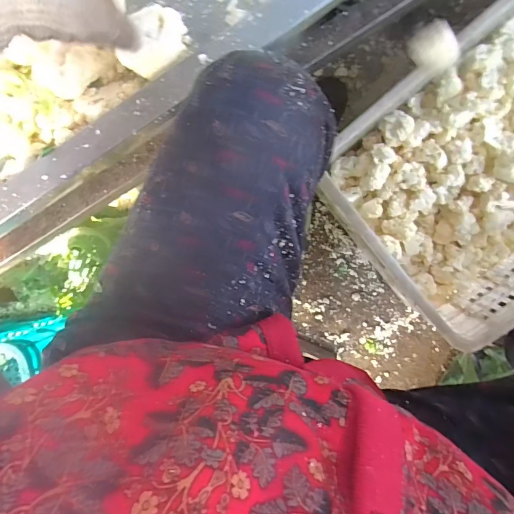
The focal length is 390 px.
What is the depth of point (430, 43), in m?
0.275
